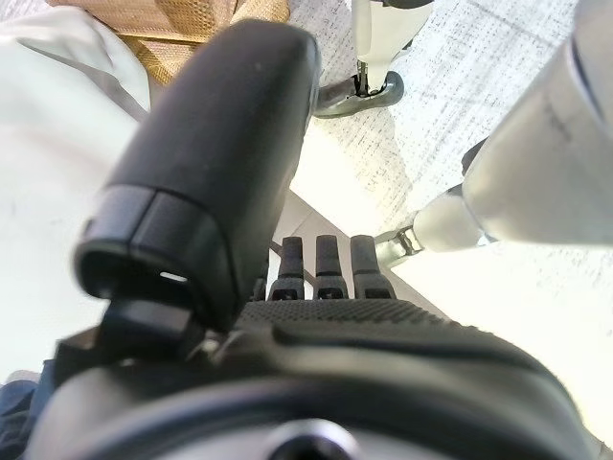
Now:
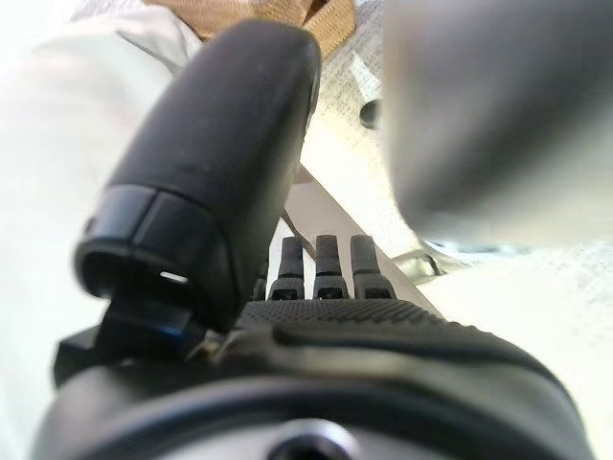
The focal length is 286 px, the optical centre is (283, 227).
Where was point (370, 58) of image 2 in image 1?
hidden
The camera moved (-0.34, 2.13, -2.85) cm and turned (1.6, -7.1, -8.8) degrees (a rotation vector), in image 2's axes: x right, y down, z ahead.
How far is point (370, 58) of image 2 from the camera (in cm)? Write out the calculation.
In image 1: hidden, so can't triangulate
Estimated depth ≈ 72.2 cm
